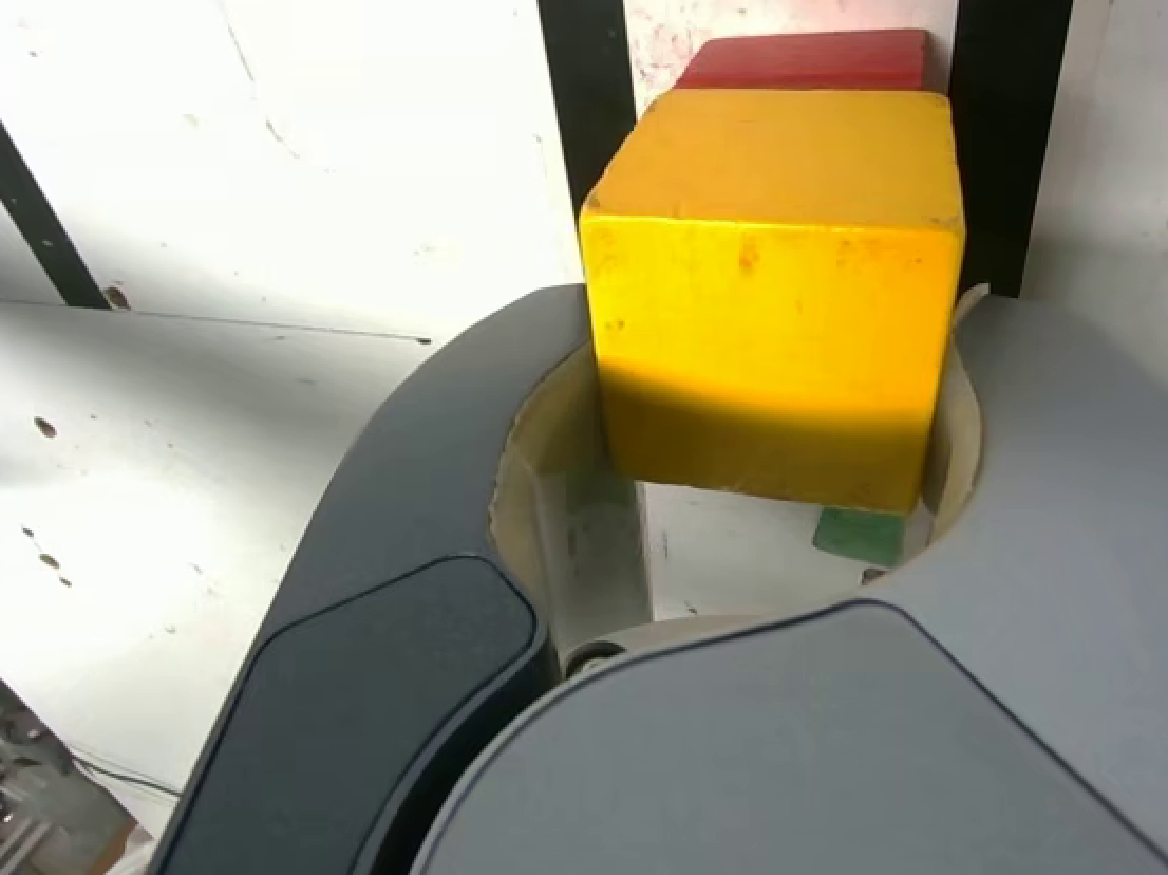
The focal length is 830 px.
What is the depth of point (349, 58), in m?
0.185
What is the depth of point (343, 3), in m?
0.178
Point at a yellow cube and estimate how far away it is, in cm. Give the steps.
Location: (774, 292)
Edge pixels: (582, 245), (953, 302)
Span in pixels = sqrt((953 - 582)^2 + (302 - 245)^2) = 375 px
Actual span ≈ 4.1 cm
Depth = focal length * actual span / span in pixels = 830 * 4.1 / 375 = 9.1 cm
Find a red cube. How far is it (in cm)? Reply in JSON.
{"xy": [807, 58], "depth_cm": 14.1}
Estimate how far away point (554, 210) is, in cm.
19.4
